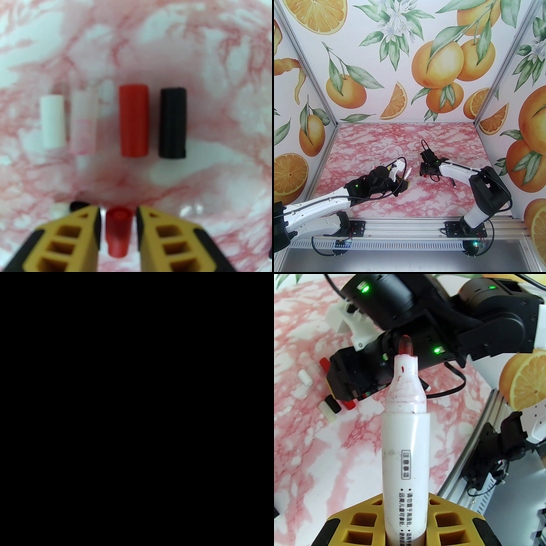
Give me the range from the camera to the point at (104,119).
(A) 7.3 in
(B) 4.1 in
B
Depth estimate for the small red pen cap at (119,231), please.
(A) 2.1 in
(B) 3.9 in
B
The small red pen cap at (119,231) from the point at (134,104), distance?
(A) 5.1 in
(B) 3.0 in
B
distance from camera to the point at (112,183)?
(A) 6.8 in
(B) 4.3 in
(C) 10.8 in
B
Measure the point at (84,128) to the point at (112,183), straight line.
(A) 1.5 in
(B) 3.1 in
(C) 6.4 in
A
